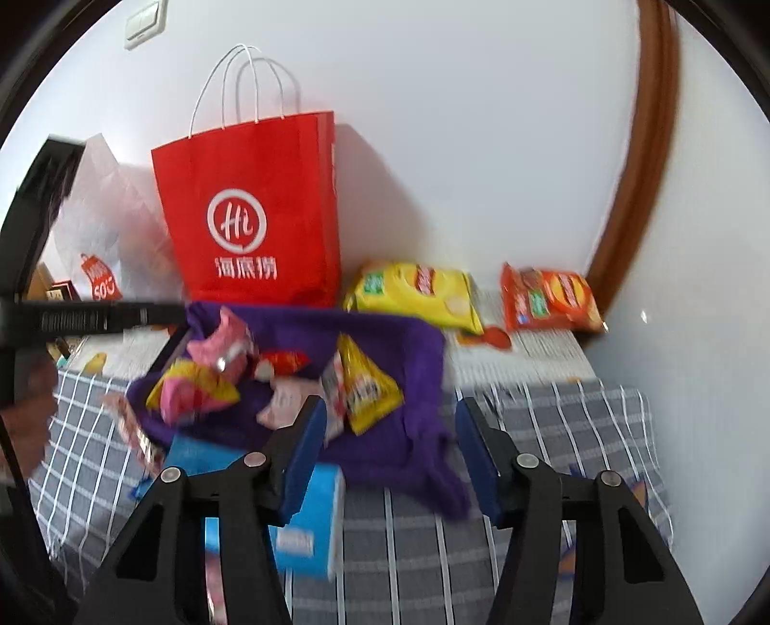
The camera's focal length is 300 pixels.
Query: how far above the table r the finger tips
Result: 15.5 cm
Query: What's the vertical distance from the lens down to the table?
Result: 26.6 cm
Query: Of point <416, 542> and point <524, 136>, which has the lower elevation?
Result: point <416, 542>
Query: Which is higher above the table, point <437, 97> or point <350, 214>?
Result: point <437, 97>
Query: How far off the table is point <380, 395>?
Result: 3.0 cm
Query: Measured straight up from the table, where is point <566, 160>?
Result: 25.4 cm
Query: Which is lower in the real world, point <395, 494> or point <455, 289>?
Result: point <395, 494>
